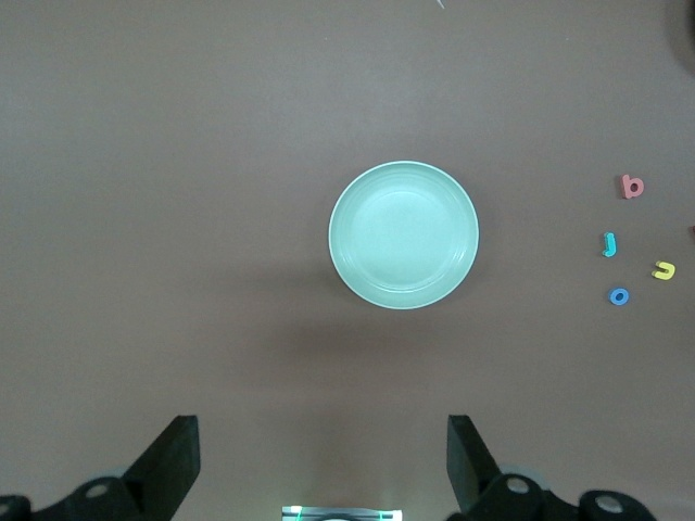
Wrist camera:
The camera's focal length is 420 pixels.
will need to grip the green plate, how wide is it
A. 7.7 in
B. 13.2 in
A
